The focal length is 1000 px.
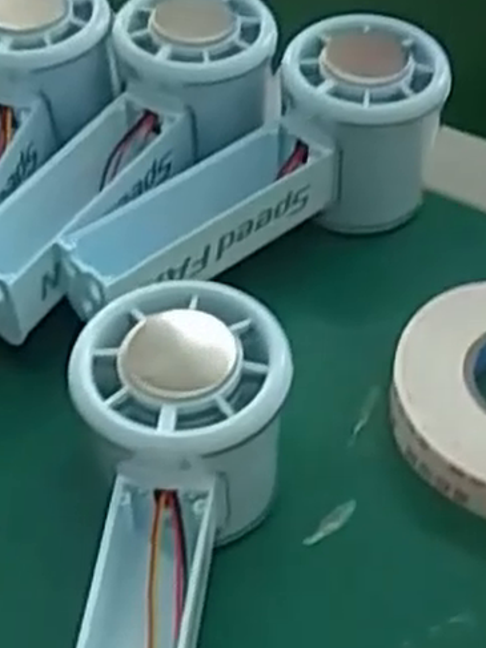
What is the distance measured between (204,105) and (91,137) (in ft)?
0.134

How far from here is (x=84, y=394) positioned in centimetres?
26.1

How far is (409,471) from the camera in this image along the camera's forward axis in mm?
312

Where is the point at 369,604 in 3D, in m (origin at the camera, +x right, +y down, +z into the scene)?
(0.036, 0.081, 0.282)

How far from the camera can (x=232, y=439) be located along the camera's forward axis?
25.3cm

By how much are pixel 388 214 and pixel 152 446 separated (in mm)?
160

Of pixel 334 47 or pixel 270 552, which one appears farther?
pixel 334 47

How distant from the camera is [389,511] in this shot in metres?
0.303

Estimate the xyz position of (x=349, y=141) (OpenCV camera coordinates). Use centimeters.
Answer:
(3.6, -6.1, 34.2)

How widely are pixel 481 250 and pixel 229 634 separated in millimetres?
179

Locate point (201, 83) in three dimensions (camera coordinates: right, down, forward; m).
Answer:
(-0.014, -0.082, 0.352)

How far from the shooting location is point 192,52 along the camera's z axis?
1.146ft

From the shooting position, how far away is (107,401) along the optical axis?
10.14 inches

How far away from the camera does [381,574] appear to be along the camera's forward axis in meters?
0.289

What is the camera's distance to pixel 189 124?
360mm

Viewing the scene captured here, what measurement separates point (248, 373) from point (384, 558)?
0.243 feet

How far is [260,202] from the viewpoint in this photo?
0.337 meters

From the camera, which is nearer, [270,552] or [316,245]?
[270,552]

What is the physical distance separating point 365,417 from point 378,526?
3.9 cm

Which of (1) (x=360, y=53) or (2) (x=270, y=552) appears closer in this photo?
(2) (x=270, y=552)

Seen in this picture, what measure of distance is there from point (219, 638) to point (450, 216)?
0.625 ft
